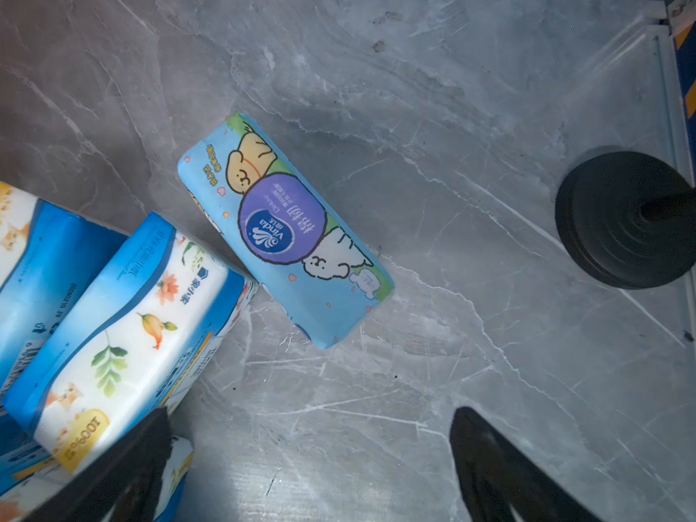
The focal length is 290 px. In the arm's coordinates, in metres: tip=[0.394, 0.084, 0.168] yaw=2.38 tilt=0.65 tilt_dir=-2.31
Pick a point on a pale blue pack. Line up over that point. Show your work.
Pale blue pack: at (287, 231)
Where the gripper would land: (316, 358)
Gap right in the picture ≈ -0.017 m
Gap up in the picture ≈ 0.076 m
Picture right, in the arm's axes = (cos(yaw), sin(yaw)) = (cos(2.38), sin(2.38)) = (-0.724, 0.690)
Picture up, in the arm's axes = (-sin(yaw), cos(yaw)) = (-0.690, -0.724)
Move = gap right · picture right + gap up · picture up = -0.017 · (-0.724, 0.690) + 0.076 · (-0.690, -0.724) = (-0.040, -0.067) m
New position = tip + move = (0.394, 0.084) + (-0.040, -0.067) = (0.354, 0.017) m
Distance to move = √((-0.040)² + (-0.067)²) = 0.078 m
Lined up already (within 0.02 m)? 0.078 ≥ 0.02, so no
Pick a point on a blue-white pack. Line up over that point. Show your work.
Blue-white pack: at (120, 328)
Where the gripper would land: (316, 358)
Gap right in the picture ≈ -0.113 m
Gap up in the picture ≈ 0.026 m
Picture right, in the arm's axes = (cos(yaw), sin(yaw)) = (cos(2.38), sin(2.38)) = (-0.724, 0.690)
Picture up, in the arm's axes = (-sin(yaw), cos(yaw)) = (-0.690, -0.724)
Move = gap right · picture right + gap up · picture up = -0.113 · (-0.724, 0.690) + 0.026 · (-0.690, -0.724) = (0.064, -0.097) m
New position = tip + move = (0.394, 0.084) + (0.064, -0.097) = (0.458, -0.013) m
Distance to move = √(0.064² + (-0.097)²) = 0.116 m
Lined up already (within 0.02 m)? 0.116 ≥ 0.02, so no
